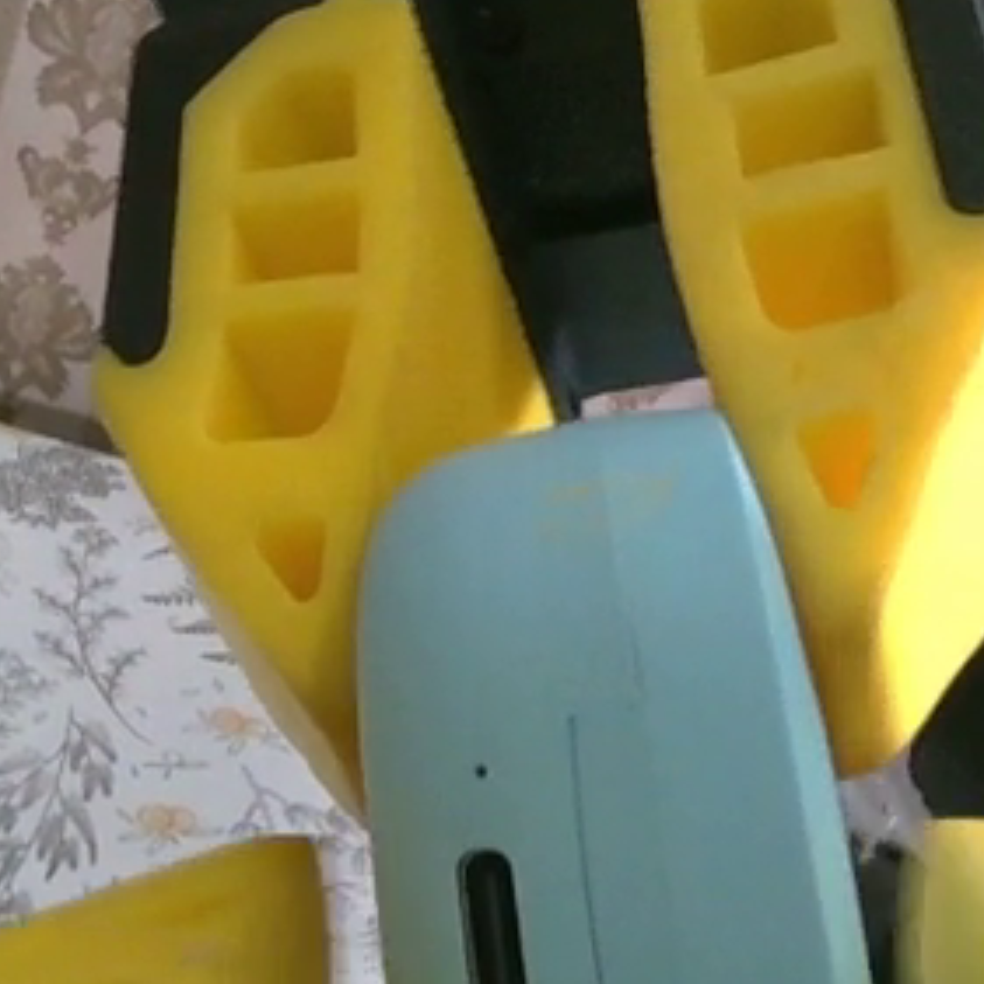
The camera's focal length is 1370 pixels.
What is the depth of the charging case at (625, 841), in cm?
7.3
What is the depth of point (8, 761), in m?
0.416
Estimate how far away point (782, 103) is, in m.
0.103
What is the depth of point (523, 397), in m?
0.142
